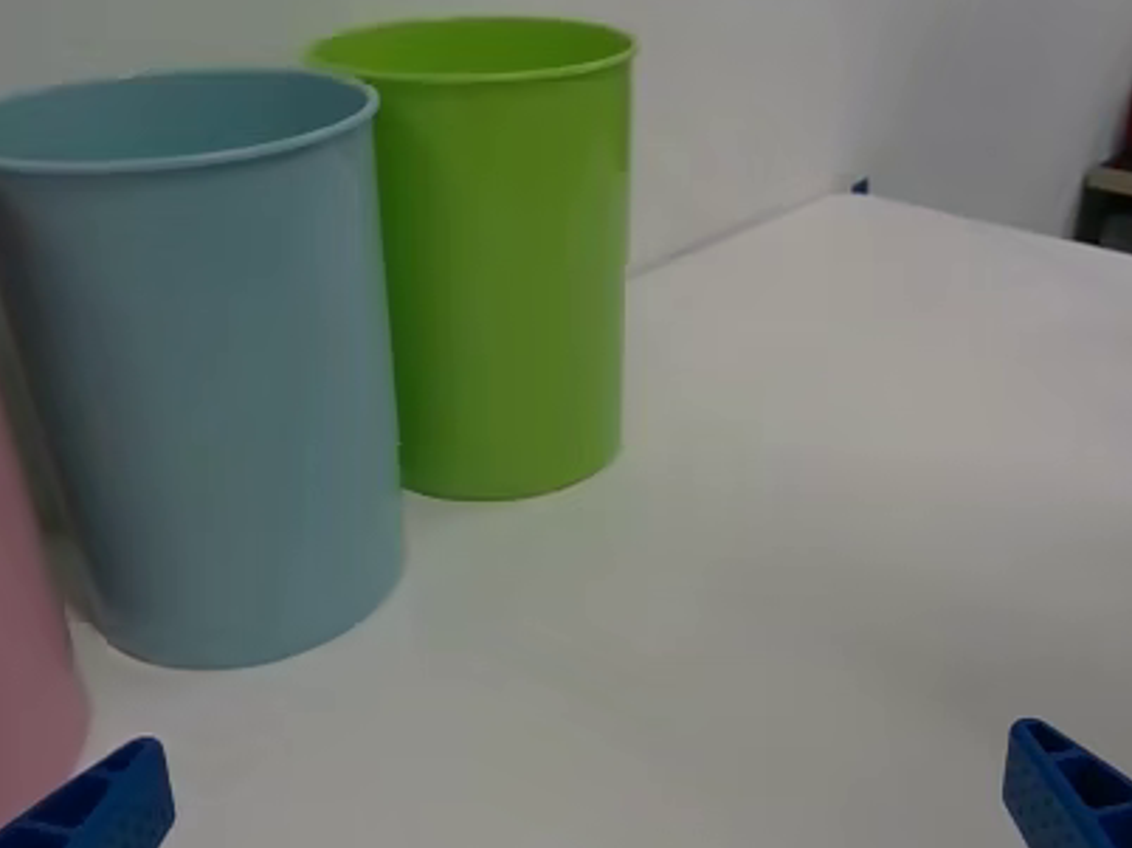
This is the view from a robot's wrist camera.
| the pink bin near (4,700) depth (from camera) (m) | 0.384 |
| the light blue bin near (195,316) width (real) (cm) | 13.9 |
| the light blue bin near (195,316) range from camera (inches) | 15.7 |
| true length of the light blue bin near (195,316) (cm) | 26.3 |
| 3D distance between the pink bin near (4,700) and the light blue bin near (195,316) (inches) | 5.9 |
